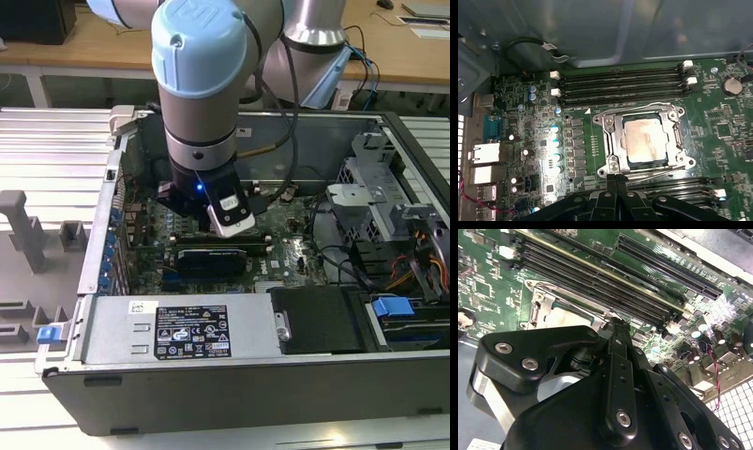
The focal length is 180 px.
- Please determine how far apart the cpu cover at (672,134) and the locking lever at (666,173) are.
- approx. 4.1 cm
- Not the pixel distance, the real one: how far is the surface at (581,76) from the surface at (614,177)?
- approx. 11.7 cm
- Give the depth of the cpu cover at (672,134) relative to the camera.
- approx. 19.3 cm
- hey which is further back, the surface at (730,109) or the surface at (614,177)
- the surface at (730,109)
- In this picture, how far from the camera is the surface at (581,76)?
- approx. 20.9 cm
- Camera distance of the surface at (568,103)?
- approx. 20.1 cm
